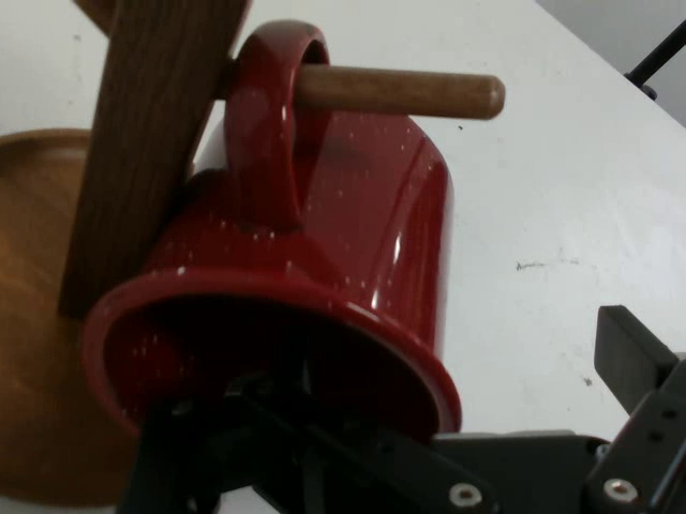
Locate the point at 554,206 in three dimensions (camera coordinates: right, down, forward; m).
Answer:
(0.135, -0.032, 0.418)

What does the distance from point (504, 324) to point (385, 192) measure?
0.211 m

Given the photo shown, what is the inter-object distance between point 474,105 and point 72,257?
13.6 centimetres

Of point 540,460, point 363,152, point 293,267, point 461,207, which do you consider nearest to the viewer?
point 540,460

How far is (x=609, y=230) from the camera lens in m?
0.429

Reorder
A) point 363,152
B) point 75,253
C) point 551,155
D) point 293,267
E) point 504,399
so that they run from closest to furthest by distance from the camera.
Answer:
point 293,267, point 363,152, point 75,253, point 504,399, point 551,155

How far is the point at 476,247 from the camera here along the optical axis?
0.369 metres

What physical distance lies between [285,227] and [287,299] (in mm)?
20

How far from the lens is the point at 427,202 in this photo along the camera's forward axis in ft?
0.560

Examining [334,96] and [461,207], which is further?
[461,207]

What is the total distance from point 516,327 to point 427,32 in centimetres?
21.8

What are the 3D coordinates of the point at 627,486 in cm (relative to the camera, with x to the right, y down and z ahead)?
(4.0, 3.3, 9.3)

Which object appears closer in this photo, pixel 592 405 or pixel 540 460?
pixel 540 460

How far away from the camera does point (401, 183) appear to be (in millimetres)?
166

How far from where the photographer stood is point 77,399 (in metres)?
0.225

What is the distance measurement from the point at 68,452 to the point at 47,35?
0.657 ft

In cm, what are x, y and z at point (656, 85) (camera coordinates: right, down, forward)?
(42.3, -23.2, 88.7)

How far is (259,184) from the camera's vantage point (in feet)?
0.455

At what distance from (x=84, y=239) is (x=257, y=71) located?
8.8 centimetres

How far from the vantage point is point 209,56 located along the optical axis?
13.8cm

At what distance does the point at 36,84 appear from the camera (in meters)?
0.295

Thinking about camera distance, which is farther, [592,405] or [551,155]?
[551,155]

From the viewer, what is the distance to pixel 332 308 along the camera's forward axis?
0.423ft
